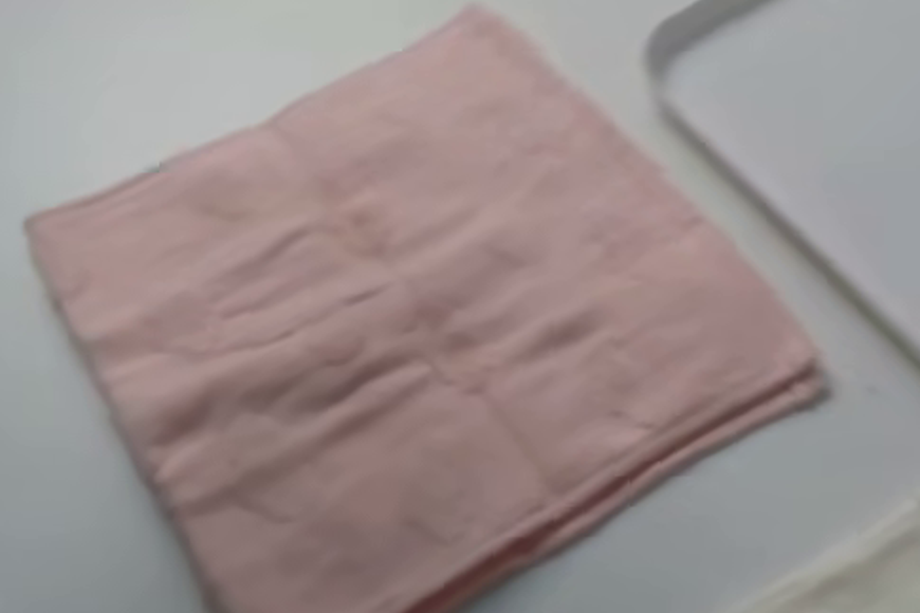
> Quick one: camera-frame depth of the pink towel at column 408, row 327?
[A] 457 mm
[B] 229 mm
[A]
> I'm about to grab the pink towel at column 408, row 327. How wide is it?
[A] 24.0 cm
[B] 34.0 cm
[A]
